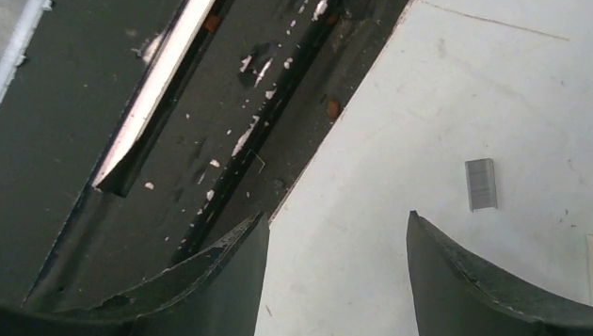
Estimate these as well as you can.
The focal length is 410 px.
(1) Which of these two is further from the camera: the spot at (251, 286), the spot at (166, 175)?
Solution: the spot at (166, 175)
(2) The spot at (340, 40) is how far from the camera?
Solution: 218 mm
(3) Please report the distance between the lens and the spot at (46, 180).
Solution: 232 mm
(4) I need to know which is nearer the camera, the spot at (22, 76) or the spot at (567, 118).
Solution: the spot at (567, 118)
